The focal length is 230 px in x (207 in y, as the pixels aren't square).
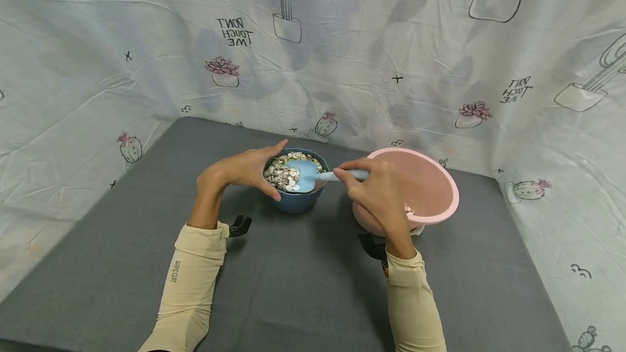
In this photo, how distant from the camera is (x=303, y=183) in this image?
0.44m

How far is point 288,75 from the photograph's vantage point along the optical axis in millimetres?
555

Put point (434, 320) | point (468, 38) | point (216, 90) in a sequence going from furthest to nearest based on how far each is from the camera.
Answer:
point (216, 90) → point (468, 38) → point (434, 320)

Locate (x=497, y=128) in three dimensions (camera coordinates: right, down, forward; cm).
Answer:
(44.2, -12.9, 55.8)

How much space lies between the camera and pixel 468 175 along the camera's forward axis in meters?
0.72

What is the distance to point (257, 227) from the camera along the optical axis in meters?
0.51

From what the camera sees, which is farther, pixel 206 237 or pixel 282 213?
pixel 282 213

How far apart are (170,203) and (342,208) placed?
39.4 cm

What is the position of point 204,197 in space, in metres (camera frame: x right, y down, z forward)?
(-0.173, 0.037, 0.353)

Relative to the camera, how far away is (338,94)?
57.7cm

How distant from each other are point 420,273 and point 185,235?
0.35 m

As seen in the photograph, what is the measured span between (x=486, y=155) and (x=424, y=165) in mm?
296

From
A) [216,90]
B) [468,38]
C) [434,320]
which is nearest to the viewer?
[434,320]

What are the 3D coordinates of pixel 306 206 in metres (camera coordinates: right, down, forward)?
(-0.023, 0.080, 0.538)

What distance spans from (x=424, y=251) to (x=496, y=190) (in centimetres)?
35.9

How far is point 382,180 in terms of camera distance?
322mm

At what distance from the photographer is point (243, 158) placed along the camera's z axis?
15.69 inches

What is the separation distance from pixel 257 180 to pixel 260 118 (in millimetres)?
341

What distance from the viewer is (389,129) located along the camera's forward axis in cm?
63.4

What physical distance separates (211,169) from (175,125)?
0.44 metres

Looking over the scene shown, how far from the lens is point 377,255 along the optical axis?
1.239 ft

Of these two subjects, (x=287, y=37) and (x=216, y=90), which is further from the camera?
(x=216, y=90)

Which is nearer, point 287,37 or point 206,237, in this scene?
point 206,237
